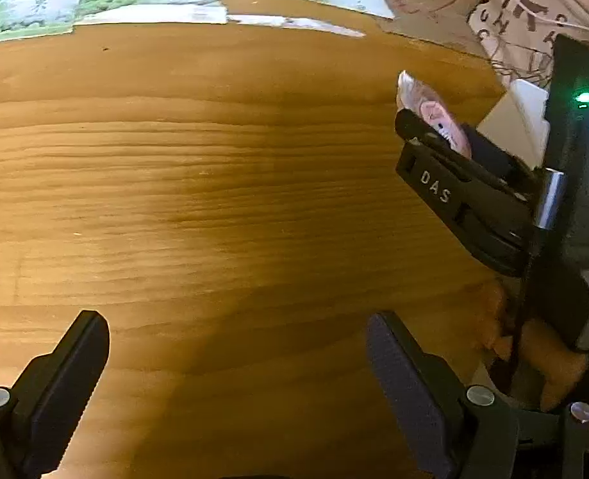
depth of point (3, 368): 19.3cm
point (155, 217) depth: 26.0cm
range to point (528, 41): 39.8cm
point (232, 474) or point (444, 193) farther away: point (232, 474)
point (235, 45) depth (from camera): 33.6cm
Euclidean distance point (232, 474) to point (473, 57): 54.7cm
